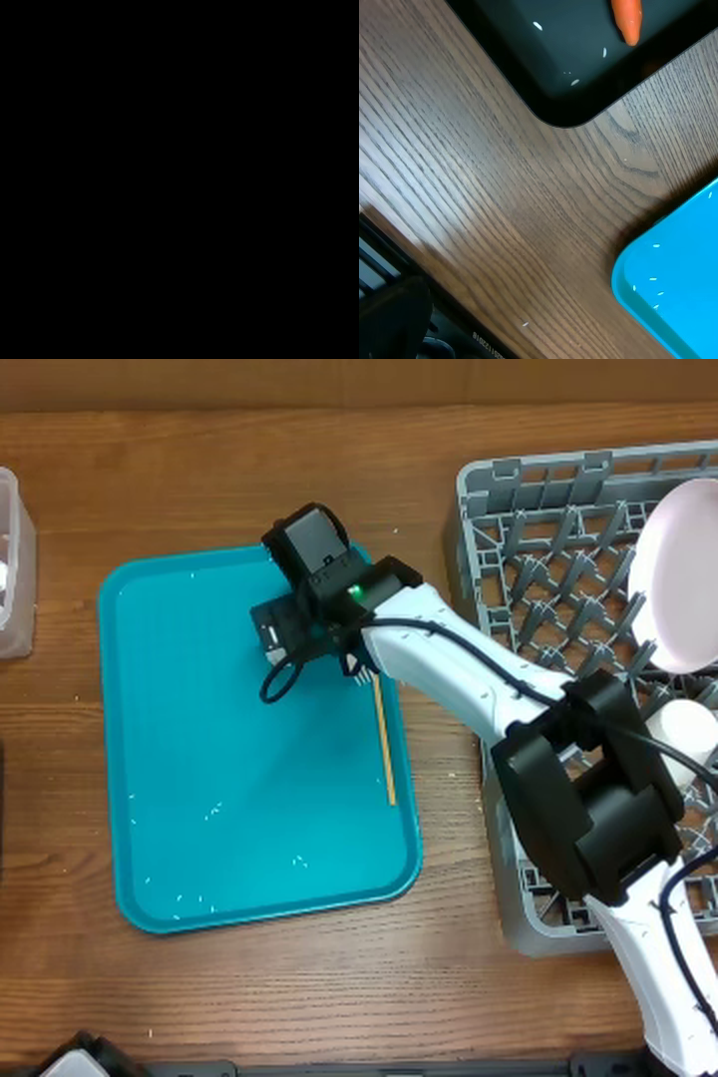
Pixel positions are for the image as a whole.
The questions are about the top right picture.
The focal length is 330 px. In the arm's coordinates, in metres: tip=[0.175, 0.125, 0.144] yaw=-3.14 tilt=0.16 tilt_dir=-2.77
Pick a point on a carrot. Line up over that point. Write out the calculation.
Carrot: pixel (628, 18)
Going straight down, the gripper lands at: (553, 144)
Gap right in the image ≈ 0.045 m
Gap up in the image ≈ 0.083 m
Image right, in the arm's axes = (cos(yaw), sin(yaw)) = (cos(-3.14), sin(-3.14)) = (-1.000, -0.002)
Image up, in the arm's axes = (-sin(yaw), cos(yaw)) = (0.002, -1.000)
Move = gap right × image right + gap up × image up = 0.045 × (-1.000, -0.002) + 0.083 × (0.002, -1.000) = (-0.045, -0.083) m
New position = tip + move = (0.175, 0.125) + (-0.045, -0.083) = (0.130, 0.042) m
Distance to move = √((-0.045)² + (-0.083)²) = 0.094 m
Lined up to begin with (within 0.02 m)? 0.094 ≥ 0.02, so no
